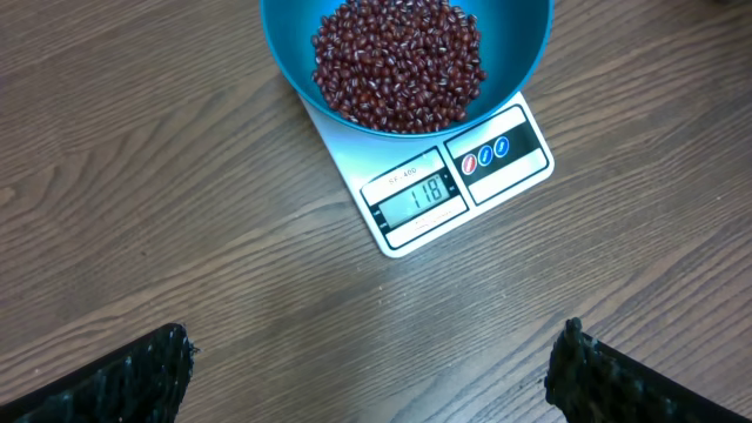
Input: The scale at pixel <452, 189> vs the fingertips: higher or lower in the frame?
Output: higher
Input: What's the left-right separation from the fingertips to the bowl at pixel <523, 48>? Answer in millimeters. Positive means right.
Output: 92
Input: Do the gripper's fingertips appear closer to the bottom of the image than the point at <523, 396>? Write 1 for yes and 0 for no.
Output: 0
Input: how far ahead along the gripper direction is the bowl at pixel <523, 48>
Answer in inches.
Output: 8
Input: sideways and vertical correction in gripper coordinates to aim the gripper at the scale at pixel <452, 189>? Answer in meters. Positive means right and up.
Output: [0.06, -0.04]
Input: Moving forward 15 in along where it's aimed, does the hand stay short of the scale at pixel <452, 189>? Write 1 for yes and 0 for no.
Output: 0
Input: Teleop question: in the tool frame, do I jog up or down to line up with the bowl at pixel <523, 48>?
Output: up
